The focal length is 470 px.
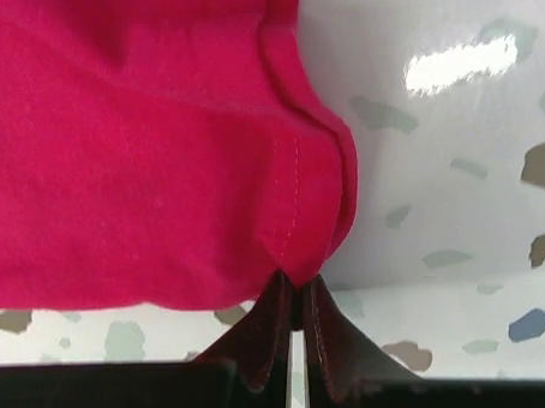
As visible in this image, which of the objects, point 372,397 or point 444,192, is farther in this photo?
point 444,192

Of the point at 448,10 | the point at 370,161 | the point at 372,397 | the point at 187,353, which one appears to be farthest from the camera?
the point at 187,353

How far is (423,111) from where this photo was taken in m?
0.118

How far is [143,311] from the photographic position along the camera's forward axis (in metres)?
0.165

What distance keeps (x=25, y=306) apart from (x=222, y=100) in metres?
0.105

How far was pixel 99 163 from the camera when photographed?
13.6 cm

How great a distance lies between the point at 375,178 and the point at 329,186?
0.013m

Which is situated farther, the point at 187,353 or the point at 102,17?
the point at 187,353

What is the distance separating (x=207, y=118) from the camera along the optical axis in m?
0.126

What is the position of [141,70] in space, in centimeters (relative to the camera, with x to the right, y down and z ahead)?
(-3.2, -3.2, 11.7)

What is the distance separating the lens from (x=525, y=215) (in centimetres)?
12.9

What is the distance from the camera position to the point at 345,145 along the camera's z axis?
4.78 inches

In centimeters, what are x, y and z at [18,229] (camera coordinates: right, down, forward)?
(-7.8, 0.8, 14.9)

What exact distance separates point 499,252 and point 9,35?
144 mm

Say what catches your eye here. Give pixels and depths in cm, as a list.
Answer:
- cloth (89, 111): 12.8 cm

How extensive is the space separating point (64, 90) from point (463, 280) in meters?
0.126

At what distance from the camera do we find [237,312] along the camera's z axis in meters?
0.161

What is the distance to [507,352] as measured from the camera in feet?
0.509
